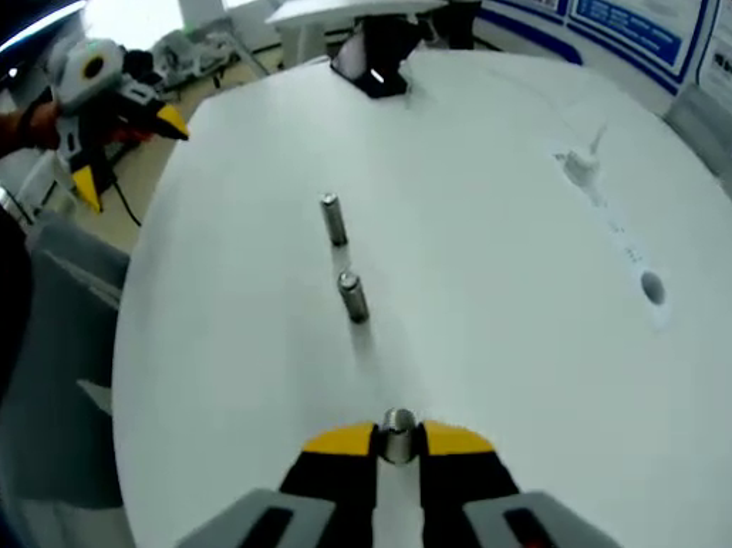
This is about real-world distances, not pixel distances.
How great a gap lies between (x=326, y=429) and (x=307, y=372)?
0.149 ft

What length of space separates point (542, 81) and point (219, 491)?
82.8 centimetres

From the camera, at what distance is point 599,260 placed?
0.767 ft

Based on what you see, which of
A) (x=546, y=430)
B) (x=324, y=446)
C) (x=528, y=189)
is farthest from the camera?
(x=528, y=189)

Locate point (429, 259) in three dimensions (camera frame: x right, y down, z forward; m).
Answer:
(0.055, -0.013, 0.255)

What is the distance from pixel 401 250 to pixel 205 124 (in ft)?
1.61

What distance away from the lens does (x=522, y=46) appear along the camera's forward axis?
2.05 m

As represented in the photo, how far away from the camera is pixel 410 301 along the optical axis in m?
0.24

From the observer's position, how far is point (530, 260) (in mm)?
243

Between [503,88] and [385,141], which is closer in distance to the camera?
[385,141]

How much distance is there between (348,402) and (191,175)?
390mm

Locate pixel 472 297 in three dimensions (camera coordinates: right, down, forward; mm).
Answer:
(86, 19, 232)

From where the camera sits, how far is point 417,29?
1.132 ft

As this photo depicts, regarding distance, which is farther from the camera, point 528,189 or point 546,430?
point 528,189

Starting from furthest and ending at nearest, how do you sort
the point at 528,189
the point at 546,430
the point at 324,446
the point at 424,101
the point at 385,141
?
1. the point at 424,101
2. the point at 385,141
3. the point at 528,189
4. the point at 546,430
5. the point at 324,446

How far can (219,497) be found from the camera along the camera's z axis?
0.16 metres

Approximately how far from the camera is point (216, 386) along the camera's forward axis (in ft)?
0.70

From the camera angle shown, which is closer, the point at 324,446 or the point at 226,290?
the point at 324,446

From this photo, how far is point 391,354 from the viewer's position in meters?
0.21

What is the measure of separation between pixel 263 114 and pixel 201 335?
1.277ft

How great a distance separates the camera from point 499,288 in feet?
0.76

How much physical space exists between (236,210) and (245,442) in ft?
0.79

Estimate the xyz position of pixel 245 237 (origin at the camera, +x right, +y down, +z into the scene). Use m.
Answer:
(-0.127, -0.038, 0.293)
